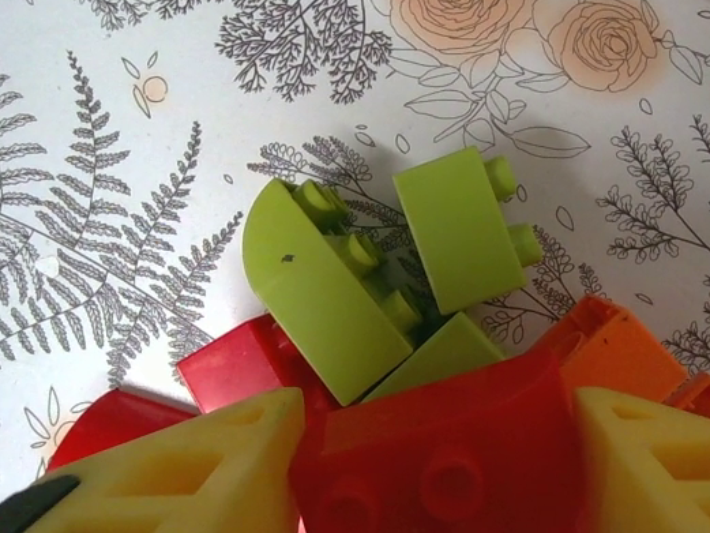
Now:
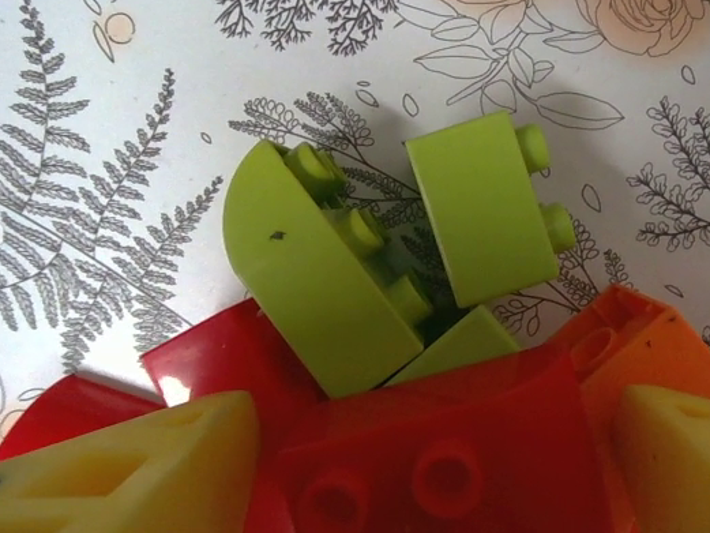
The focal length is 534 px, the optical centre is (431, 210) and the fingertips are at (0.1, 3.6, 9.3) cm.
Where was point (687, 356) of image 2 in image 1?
[641, 355]
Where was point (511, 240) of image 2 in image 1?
[484, 256]
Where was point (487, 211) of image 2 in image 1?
[462, 232]
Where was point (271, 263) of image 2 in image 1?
[283, 282]
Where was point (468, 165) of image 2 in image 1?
[445, 194]
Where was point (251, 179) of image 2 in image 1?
[264, 212]
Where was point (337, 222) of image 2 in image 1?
[338, 247]
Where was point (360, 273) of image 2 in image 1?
[358, 289]
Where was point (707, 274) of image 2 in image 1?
[674, 283]
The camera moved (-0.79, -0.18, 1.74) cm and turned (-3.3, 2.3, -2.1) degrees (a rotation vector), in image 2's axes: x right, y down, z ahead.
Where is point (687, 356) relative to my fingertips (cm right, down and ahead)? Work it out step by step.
Same point in image 1: (641, 355)
Lens distortion: small
Corrected for the turn = (641, 355) rotated by (3.3, -2.3, 2.1) degrees = (609, 328)
Disparity in x = 609 - 687 = -78 px
Pixels from centre = 609 - 431 = 178 px
Depth = (focal length × move right - pixels from centre × move ahead) / disparity = (534 × (-0.79) - 178 × 1.74) / (-78) = (-421.86 - 309.72) / (-78) = -731.58 / (-78) = 9.4 cm
Right of the camera = (x - centre x) × depth / focal length = (687 - 431) × 9.4 / 534 = 4.5 cm
Down from the camera = (y - centre y) × depth / focal length = (356 - 210) × 9.4 / 534 = 2.6 cm
Offset = (right, down, depth) - fingertips = (4.5, 2.6, 9.4) - (0.1, 3.6, 9.3) = (4.4, -1.0, 0.1) cm
Between the fingers? maybe
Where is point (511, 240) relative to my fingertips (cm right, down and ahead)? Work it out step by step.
Same point in image 1: (484, 256)
Lens distortion: small
Corrected for the turn = (484, 256) rotated by (3.3, -2.3, 2.1) degrees = (461, 227)
Disparity in x = 461 - 511 = -50 px
Pixels from centre = 461 - 431 = 30 px
Depth = (focal length × move right - pixels from centre × move ahead) / disparity = (534 × (-0.79) - 30 × 1.74) / (-50) = (-421.86 - 52.2) / (-50) = -474.06 / (-50) = 9.5 cm
Right of the camera = (x - centre x) × depth / focal length = (511 - 431) × 9.5 / 534 = 1.4 cm
Down from the camera = (y - centre y) × depth / focal length = (240 - 210) × 9.5 / 534 = 0.5 cm
Offset = (right, down, depth) - fingertips = (1.4, 0.5, 9.5) - (0.1, 3.6, 9.3) = (1.3, -3.1, 0.2) cm
Between the fingers? no
